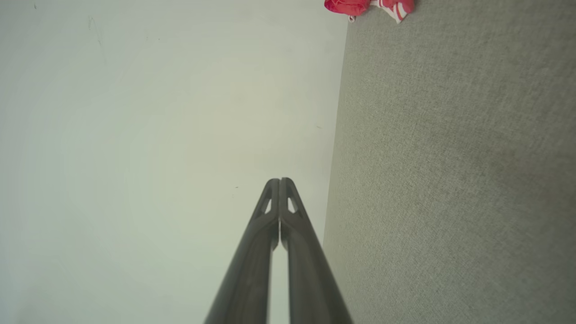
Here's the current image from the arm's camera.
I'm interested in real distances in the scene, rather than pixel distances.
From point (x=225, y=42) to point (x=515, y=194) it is 0.56 m.
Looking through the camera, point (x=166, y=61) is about 0.51 m away.
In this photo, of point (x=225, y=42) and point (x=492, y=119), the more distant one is point (x=225, y=42).
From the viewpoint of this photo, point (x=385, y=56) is 0.23 m away.
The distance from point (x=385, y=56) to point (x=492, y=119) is 0.15 m.
